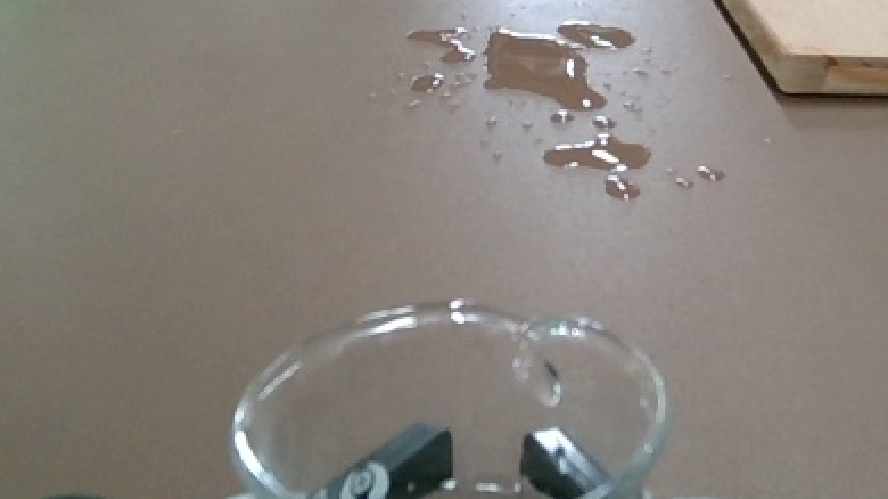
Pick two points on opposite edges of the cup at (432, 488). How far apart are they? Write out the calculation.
Real size ≈ 5.2 cm
Edges: (249, 488), (643, 488)
Apparent size = 643 - 249 = 394 px
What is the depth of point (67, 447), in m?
0.177
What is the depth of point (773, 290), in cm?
23.1
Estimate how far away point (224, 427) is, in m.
0.184
